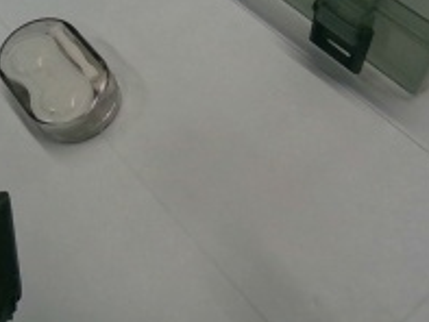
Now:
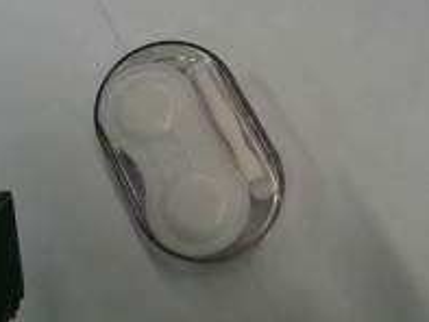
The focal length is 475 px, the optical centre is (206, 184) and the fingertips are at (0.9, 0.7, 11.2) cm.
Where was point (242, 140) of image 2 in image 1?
[86, 61]
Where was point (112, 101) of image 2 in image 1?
[7, 57]
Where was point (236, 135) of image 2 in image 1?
[82, 60]
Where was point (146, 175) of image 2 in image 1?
[31, 90]
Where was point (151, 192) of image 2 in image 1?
[33, 96]
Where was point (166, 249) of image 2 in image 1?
[45, 122]
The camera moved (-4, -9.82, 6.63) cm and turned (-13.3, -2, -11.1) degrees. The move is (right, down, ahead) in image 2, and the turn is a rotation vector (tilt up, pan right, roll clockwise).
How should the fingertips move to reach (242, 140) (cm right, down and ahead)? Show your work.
Match in image 1: (86, 61)
Lens distortion: small
Corrected for the turn = (86, 61) rotated by (13.3, 2, 11.1) degrees = (132, -87)
Shift in y = -87 - 140 = -227 px
Pixels from centre = -87 - 184 = -271 px
Depth = (focal length × move down - pixels from centre × move ahead) / shift = (475 × (-9.82) - (-271) × 6.63) / (-227) = (-4664.5 - (-1796.73)) / (-227) = -2867.77 / (-227) = 12.6 cm
Right of the camera = (x - centre x) × depth / focal length = (242 - 206) × 12.6 / 475 = 1.0 cm
Down from the camera = (y - centre y) × depth / focal length = (140 - 184) × 12.6 / 475 = -1.2 cm
Offset = (right, down, depth) - fingertips = (1.0, -1.2, 12.6) - (0.9, 0.7, 11.2) = (0.1, -1.9, 1.4) cm
Would the fingertips close on that exact spot? no
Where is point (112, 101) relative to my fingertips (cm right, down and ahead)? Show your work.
Match in image 1: (7, 57)
Lens distortion: small
Corrected for the turn = (7, 57) rotated by (13.3, 2, 11.1) degrees = (48, -108)
Shift in y = -108 - 101 = -209 px
Pixels from centre = -108 - 184 = -292 px
Depth = (focal length × move down - pixels from centre × move ahead) / shift = (475 × (-9.82) - (-292) × 6.63) / (-209) = (-4664.5 - (-1935.96)) / (-209) = -2728.54 / (-209) = 13.1 cm
Right of the camera = (x - centre x) × depth / focal length = (112 - 206) × 13.1 / 475 = -2.6 cm
Down from the camera = (y - centre y) × depth / focal length = (101 - 184) × 13.1 / 475 = -2.3 cm
Offset = (right, down, depth) - fingertips = (-2.6, -2.3, 13.1) - (0.9, 0.7, 11.2) = (-3.5, -3.0, 1.9) cm
Would the fingertips close on that exact spot? no
